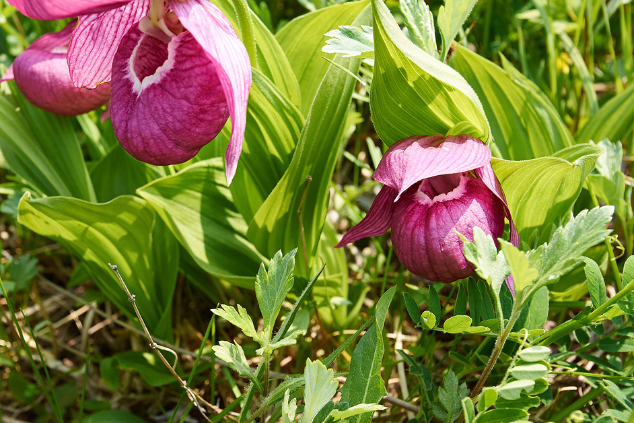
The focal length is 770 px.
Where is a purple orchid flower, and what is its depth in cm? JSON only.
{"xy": [147, 61], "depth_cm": 21.8}
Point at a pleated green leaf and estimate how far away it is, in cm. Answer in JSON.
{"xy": [416, 89], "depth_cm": 20.5}
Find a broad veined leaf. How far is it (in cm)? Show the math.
Pixel: (308, 164)
Opposite edges: (270, 256), (367, 4)
Size in pixels = sqrt((367 - 270)^2 + (256 - 4)^2) = 270 px
Physical size ≈ 8.3 cm
Distance = focal length * physical size / size in pixels = 770 * 8.3 / 270 = 23.7 cm
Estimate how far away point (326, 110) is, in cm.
22.6
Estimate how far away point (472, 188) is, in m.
0.210
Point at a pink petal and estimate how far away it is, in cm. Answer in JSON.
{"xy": [223, 64], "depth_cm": 19.8}
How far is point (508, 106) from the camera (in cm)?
26.4
